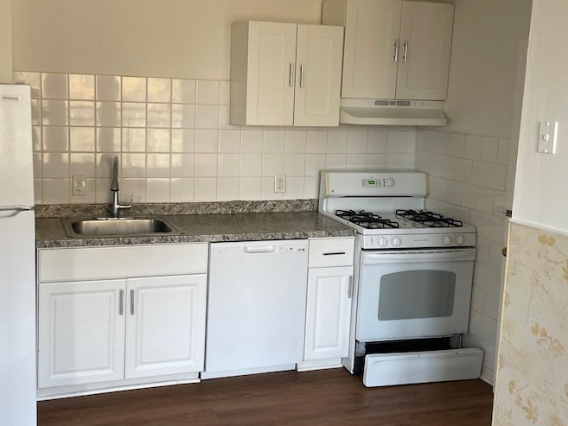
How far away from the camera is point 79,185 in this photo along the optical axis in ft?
12.1

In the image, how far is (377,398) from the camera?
364cm

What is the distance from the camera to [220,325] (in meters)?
3.60

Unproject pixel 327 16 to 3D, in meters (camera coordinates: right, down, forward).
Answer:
(0.26, -1.21, 4.09)

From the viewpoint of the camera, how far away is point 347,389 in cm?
372

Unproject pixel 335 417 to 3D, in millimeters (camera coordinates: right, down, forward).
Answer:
(257, 1033, 3387)

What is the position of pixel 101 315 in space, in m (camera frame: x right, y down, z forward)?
(-0.93, 0.52, 3.30)

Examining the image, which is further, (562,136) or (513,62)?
(513,62)

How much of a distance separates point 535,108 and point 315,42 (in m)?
1.70

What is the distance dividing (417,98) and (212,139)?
4.22 feet

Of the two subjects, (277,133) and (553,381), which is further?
(277,133)

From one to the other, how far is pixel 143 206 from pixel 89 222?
0.33m

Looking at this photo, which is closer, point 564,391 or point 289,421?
point 564,391

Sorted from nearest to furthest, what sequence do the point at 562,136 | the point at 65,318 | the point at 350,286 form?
the point at 562,136, the point at 65,318, the point at 350,286

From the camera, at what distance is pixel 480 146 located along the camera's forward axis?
13.0 ft

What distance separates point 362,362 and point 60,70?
7.84 ft

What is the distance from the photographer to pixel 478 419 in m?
3.48

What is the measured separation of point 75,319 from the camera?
10.6ft

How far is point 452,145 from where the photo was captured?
4185 mm

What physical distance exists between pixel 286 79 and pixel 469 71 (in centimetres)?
109

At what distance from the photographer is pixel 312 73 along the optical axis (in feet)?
12.8

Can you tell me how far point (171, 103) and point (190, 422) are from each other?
181cm

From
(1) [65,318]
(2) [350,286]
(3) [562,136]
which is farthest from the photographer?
(2) [350,286]
